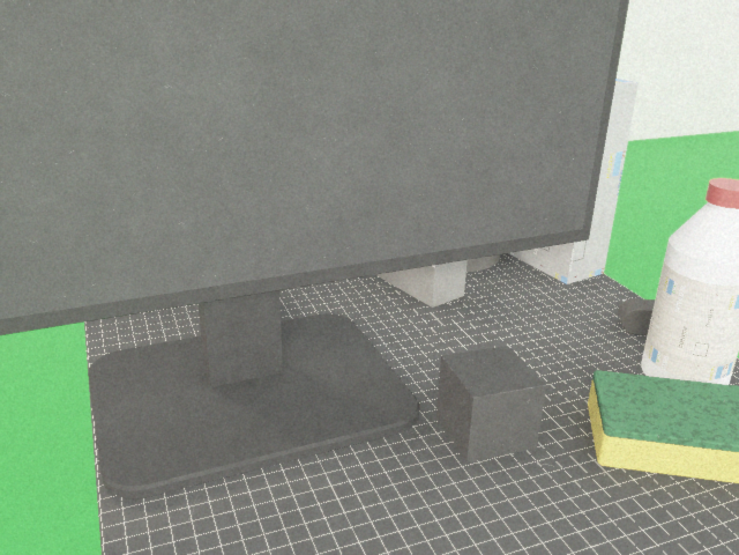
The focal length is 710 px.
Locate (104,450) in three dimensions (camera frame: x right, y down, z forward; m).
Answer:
(-0.171, 0.112, 0.461)

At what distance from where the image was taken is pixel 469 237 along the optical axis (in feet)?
1.81

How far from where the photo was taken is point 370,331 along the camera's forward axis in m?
0.63

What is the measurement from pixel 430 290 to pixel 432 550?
296 mm

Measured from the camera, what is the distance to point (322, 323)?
0.62 metres

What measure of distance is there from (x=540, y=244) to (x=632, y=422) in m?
0.17

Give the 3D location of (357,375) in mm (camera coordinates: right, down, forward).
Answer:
(-9, 75, 546)

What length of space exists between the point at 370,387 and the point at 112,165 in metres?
0.24

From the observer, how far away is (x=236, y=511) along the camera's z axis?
1.405 ft

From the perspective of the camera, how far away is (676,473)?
46.4cm

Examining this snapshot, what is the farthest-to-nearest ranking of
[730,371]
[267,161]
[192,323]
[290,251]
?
[192,323]
[730,371]
[290,251]
[267,161]

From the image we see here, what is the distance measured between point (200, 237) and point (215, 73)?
0.10 meters

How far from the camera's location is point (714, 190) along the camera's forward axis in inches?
19.95

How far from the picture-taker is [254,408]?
50.5cm

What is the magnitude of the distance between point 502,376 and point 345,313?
0.706 feet

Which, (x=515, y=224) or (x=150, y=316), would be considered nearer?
(x=515, y=224)

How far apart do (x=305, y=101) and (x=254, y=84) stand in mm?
35

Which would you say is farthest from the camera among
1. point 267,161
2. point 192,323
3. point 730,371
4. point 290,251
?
point 192,323

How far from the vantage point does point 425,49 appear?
474mm

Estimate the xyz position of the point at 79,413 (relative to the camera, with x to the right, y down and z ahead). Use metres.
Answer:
(-0.779, 0.364, 1.911)

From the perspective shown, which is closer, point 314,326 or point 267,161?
point 267,161

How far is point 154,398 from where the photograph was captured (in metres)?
0.51

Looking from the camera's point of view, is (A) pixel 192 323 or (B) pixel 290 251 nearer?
(B) pixel 290 251
